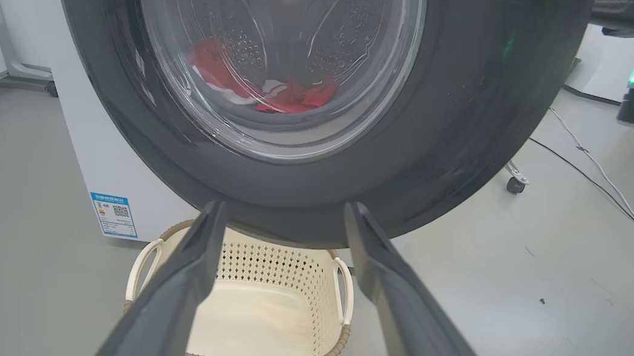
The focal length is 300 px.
How far off is the spot at pixel column 274, row 87 from whoever took this picture, in centimeters? No need to be exact. Answer in JSON.
Answer:
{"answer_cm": 41}
Which is nearer in depth, the small blue label @ column 112, row 214 or the clothes @ column 291, row 100? Answer in JSON.
Answer:
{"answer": "clothes"}
Checking: how far is the spot at pixel column 269, row 307 from my camera right now, in centimeters? No need to be exact. Answer in JSON.
Answer:
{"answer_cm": 50}
